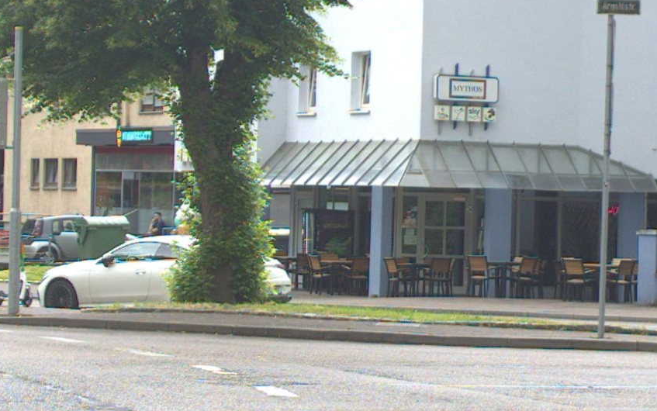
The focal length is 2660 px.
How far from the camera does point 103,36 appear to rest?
37944 millimetres

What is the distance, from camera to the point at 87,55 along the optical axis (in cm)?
3921

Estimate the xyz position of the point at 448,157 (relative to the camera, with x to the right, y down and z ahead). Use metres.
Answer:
(2.55, -1.02, 56.38)

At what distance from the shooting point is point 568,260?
5811cm

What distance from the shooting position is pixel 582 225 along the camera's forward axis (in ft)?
198

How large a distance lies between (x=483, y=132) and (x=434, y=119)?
108 cm

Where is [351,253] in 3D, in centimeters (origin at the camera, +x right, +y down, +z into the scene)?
(53, 108, 6063)

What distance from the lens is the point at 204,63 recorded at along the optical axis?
3866cm

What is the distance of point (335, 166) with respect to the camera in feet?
197

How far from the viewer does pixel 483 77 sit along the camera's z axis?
56.6 m

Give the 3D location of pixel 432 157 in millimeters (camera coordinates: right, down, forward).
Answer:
(2189, -1015, 56156)

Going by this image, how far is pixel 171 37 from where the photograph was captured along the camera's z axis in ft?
123

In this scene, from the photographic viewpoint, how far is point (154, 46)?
37.3 metres
